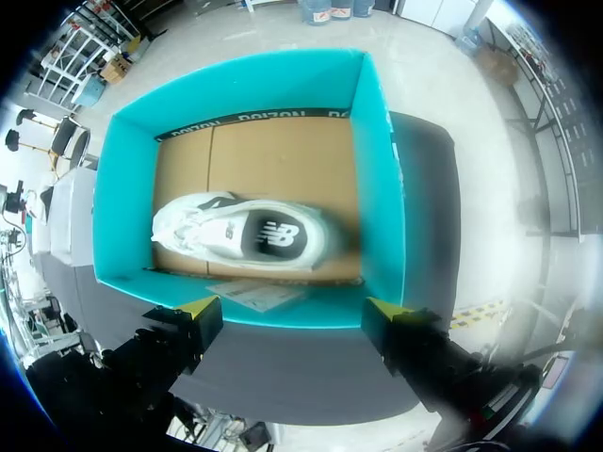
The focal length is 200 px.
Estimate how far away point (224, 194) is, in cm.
29.3
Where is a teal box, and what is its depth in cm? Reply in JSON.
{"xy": [325, 79], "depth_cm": 20.5}
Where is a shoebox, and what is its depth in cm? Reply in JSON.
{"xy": [285, 126], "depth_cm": 30.6}
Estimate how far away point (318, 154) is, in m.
0.299
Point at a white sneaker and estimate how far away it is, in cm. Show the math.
Position in the image: (260, 234)
Endpoints: (241, 266), (251, 200)
Size in the image = sqrt((251 - 241)^2 + (266 - 200)^2) = 67 px
True size: about 8.0 cm
Depth = focal length * true size / size in the image = 200 * 8.0 / 67 = 23.9 cm
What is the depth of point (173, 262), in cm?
33.1
